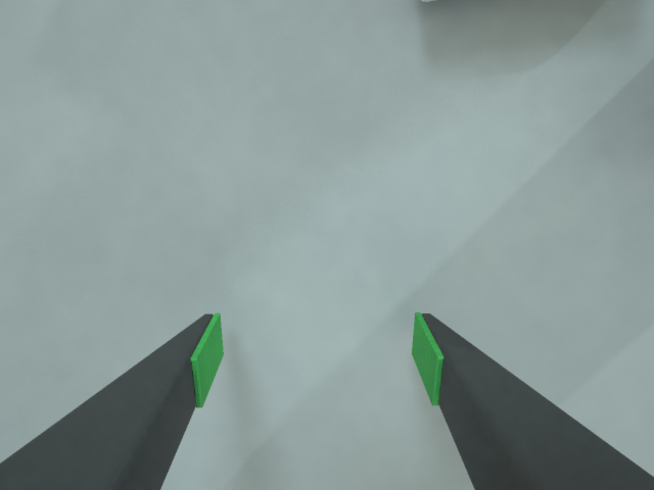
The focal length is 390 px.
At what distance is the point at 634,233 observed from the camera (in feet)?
0.36

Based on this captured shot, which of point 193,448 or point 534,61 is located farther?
point 193,448

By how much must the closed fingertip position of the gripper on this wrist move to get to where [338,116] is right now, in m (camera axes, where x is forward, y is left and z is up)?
(-0.011, -0.005, 0.057)

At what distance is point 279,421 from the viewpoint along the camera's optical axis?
0.13 meters

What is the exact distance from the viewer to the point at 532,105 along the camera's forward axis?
0.322ft

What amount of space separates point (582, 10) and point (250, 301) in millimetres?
111

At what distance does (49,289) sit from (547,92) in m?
0.14

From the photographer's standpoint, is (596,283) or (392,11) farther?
(596,283)

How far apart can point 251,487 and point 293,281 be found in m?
0.08

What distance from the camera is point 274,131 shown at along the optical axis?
0.325 feet

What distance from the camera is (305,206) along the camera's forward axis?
0.10 metres

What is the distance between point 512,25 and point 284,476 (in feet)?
0.49

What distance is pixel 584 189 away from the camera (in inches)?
4.14

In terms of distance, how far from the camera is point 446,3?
91mm

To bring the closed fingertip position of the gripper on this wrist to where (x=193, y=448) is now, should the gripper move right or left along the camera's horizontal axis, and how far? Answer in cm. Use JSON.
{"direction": "left", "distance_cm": 4.2}

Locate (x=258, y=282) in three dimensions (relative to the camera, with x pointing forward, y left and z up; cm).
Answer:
(11.2, 2.0, -1.1)

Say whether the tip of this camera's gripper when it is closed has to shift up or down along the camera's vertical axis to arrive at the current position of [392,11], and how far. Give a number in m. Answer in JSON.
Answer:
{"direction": "up", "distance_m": 0.079}

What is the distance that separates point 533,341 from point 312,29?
0.11m

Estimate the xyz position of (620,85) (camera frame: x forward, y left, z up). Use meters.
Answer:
(0.097, -0.073, 0.039)

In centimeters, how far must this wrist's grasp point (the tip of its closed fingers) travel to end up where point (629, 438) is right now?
11.4

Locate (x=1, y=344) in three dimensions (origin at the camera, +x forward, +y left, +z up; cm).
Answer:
(11.7, 9.7, -3.0)

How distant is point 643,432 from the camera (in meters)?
0.13

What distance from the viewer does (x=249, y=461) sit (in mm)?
133

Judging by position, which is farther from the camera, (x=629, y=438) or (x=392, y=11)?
(x=629, y=438)

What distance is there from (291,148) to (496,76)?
5.3 centimetres
